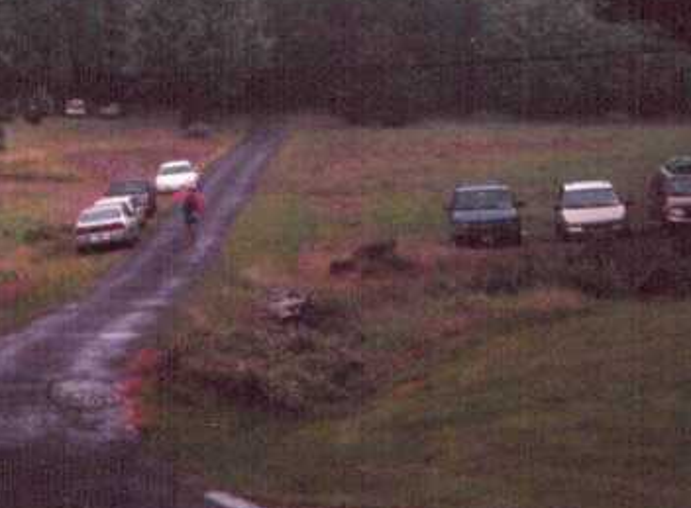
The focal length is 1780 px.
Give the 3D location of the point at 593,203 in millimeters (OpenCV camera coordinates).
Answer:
(6383, -1316, 45981)

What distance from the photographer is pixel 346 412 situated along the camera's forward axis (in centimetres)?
1970

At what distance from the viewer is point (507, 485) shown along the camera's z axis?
43.6 ft

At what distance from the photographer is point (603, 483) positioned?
12972mm

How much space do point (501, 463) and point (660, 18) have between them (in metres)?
27.1

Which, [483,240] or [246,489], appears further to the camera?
[483,240]

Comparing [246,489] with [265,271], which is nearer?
[246,489]

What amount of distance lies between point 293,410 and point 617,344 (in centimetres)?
369

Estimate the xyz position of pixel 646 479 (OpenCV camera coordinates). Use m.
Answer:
(2.17, 1.63, 12.99)

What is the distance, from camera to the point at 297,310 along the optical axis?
88.1ft

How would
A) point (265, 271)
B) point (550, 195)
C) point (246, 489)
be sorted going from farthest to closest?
point (550, 195), point (265, 271), point (246, 489)

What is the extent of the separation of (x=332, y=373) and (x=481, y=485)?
330 inches

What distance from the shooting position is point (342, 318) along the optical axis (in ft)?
86.6

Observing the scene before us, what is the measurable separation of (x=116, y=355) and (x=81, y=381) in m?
3.39

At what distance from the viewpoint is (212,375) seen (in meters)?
21.7

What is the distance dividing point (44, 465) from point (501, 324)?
1057 centimetres

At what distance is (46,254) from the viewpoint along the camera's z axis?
6042 cm

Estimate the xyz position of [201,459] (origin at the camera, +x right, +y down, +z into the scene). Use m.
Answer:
(-1.36, 1.94, 16.81)

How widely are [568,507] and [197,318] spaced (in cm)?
1658

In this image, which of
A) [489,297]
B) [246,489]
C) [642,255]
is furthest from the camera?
[642,255]

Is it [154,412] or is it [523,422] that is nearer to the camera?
[523,422]

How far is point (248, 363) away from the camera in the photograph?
21.8 meters

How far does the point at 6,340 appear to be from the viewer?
30563mm
